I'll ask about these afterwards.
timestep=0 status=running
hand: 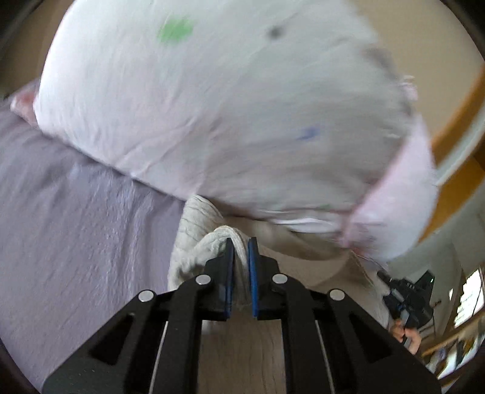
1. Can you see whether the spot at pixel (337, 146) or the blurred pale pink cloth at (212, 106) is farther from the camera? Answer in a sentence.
The spot at pixel (337, 146) is the farther one.
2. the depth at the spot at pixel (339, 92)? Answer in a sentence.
I'd estimate 14.6 cm.
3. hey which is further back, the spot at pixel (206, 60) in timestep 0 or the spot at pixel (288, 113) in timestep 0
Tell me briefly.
Farther: the spot at pixel (288, 113) in timestep 0
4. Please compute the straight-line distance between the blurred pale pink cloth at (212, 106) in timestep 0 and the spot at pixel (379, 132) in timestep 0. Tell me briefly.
Somewhere around 22.6 cm.
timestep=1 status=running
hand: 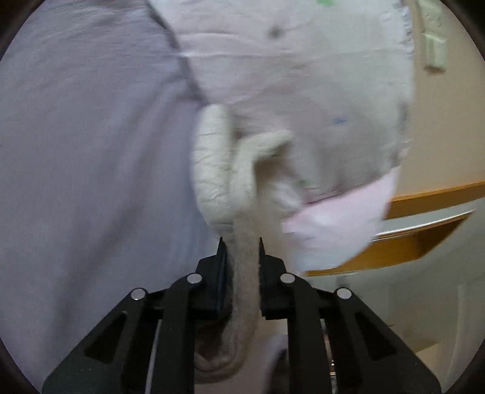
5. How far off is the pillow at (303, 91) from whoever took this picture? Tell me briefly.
Roughly 16.6 cm.
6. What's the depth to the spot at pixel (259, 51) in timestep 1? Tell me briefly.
Estimated at 12.9 cm.
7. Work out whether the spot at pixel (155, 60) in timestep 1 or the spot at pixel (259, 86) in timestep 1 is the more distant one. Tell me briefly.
The spot at pixel (259, 86) in timestep 1, I'd say.
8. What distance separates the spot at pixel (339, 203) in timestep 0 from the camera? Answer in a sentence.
The camera is 27.3 cm from the spot at pixel (339, 203) in timestep 0.
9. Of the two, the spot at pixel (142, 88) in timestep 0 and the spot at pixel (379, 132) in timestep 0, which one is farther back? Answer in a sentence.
My answer is the spot at pixel (379, 132) in timestep 0.
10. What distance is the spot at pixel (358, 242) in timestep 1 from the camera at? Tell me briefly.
About 49.3 cm.
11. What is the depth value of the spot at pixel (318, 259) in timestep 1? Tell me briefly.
56.3 cm from the camera.
